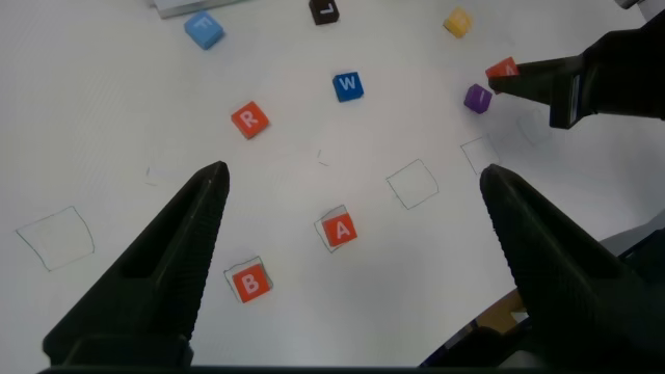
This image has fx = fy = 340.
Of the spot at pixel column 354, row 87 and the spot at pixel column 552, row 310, the spot at pixel column 552, row 310 is higher.
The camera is 37.3 cm above the table.
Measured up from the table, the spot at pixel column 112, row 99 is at 0.0 cm.
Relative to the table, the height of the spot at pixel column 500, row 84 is 11.3 cm.
